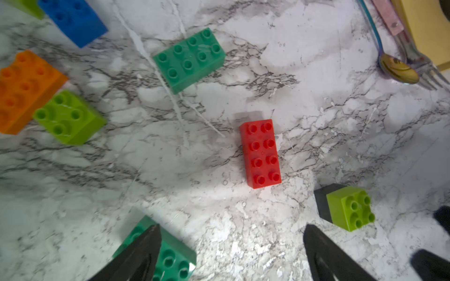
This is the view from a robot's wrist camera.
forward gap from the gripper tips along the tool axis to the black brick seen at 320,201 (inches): 2.7
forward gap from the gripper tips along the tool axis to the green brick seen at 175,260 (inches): 0.5
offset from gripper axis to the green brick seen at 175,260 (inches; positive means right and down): [-1.8, 2.1]
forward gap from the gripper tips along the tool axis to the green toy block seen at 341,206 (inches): 1.9
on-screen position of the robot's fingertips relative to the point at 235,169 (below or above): below
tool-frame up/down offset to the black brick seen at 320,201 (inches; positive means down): 1.9
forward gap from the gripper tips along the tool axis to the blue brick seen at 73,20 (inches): 3.9
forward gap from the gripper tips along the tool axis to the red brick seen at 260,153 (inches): 2.9
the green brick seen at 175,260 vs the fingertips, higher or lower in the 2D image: lower
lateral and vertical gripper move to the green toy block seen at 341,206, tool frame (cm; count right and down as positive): [10.8, 3.2]
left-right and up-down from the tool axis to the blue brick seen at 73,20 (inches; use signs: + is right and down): [-5.2, -4.5]
